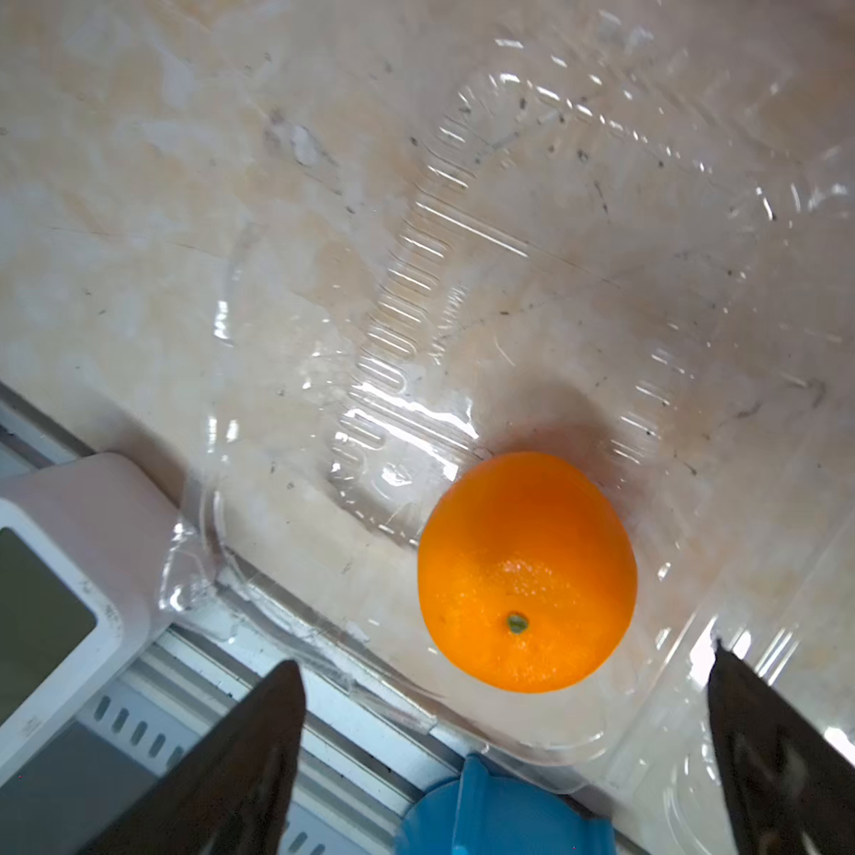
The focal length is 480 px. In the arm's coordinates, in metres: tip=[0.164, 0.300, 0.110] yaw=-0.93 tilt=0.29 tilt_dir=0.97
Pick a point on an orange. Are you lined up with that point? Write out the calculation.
Orange: pixel (526, 553)
Going straight down, the gripper lands at: (519, 564)
Offset right in the image ≈ 0.002 m
Offset up in the image ≈ 0.002 m
Image right, in the arm's axes = (cos(yaw), sin(yaw)) = (cos(-0.93), sin(-0.93)) = (0.598, -0.802)
Image up, in the arm's axes = (-sin(yaw), cos(yaw)) = (0.802, 0.598)
Move = offset right × image right + offset up × image up = 0.002 × (0.598, -0.802) + 0.002 × (0.802, 0.598) = (0.003, 0.000) m
Goal = tip + move = (0.164, 0.300) + (0.003, 0.000) = (0.167, 0.300) m
Length of the move = √(0.003² + 0.000²) = 0.003 m
Lined up (within 0.02 m)? 0.003 < 0.02, so yes
